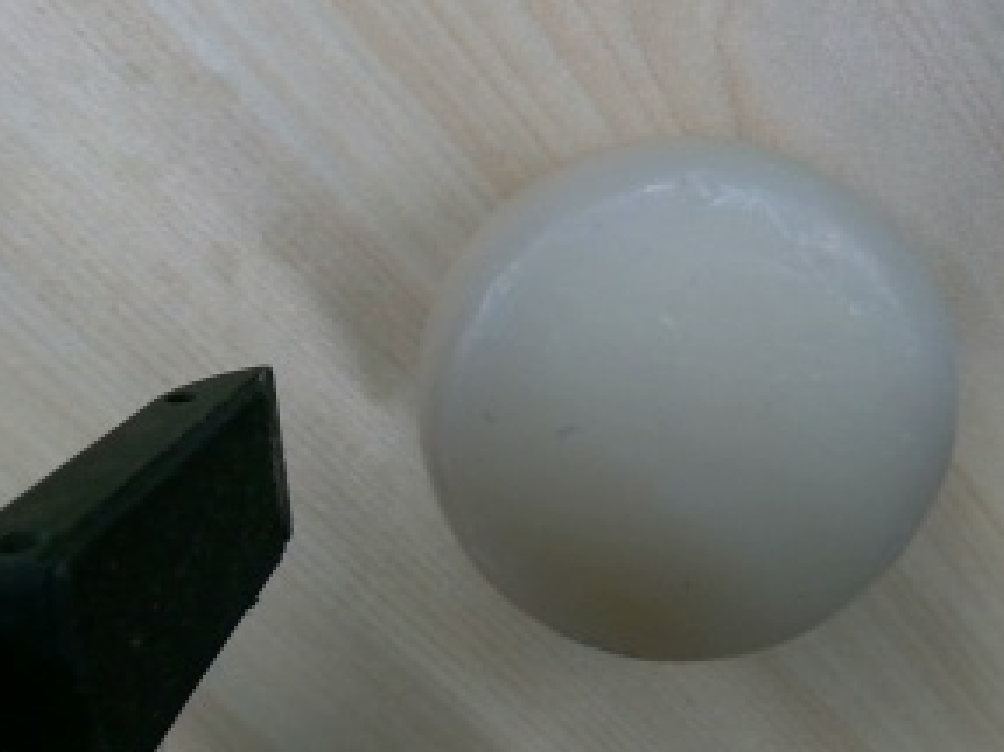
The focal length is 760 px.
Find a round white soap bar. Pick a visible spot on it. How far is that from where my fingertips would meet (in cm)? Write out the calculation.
Where the fingertips would meet: pixel (646, 390), depth ≈ 11.2 cm
Round white soap bar: pixel (687, 365), depth ≈ 8.0 cm
Forward = object depth - fingertip depth = 8.0 - 11.2 = -3.2 cm
Right of the fingertips ≈ 0.2 cm
Down from the fingertips ≈ -0.4 cm
Total distance = sqrt(forward^2 + right^2 + down^2) = sqrt((-3.2)^2 + 0.2^2 + (-0.4)^2) = 3.2 cm
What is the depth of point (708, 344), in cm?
8.0
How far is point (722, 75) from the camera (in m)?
0.112
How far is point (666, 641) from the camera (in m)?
0.104
